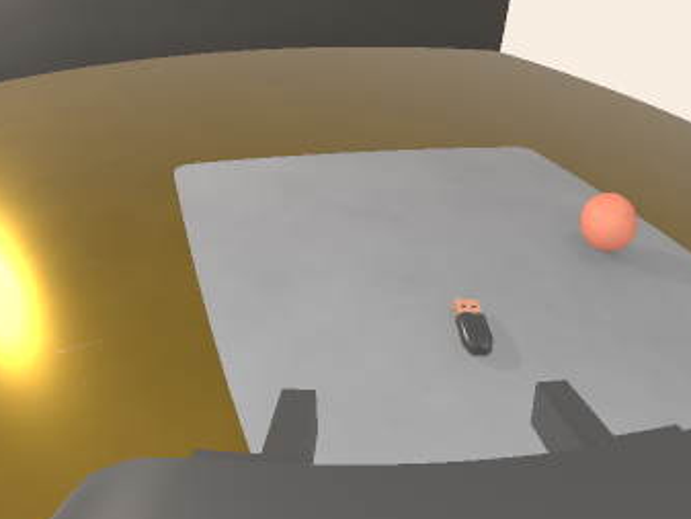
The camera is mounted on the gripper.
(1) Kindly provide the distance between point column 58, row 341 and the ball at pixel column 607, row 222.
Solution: 30.8 cm.
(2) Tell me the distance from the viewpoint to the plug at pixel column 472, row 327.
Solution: 21.2 cm.
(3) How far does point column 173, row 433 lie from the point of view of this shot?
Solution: 16.0 cm.
